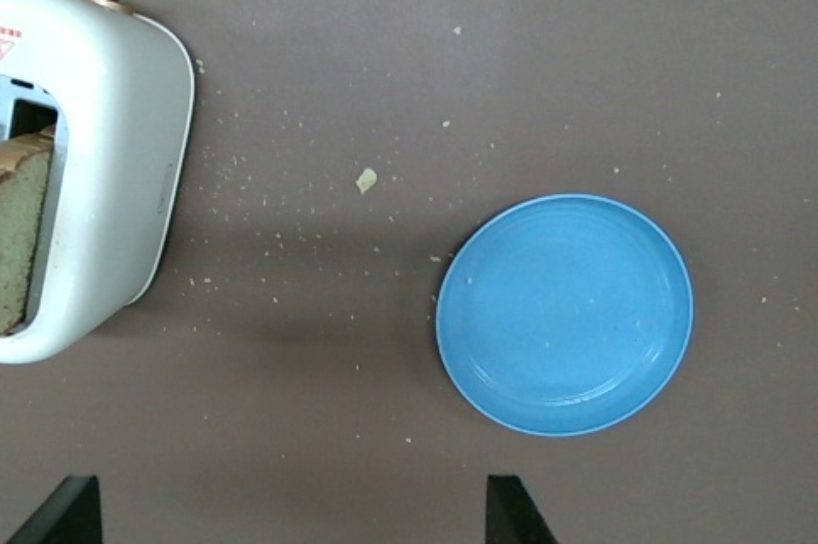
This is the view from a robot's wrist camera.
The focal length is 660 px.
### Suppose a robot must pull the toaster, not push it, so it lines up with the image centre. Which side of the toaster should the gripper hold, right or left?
right

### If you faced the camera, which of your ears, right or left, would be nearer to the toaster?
right

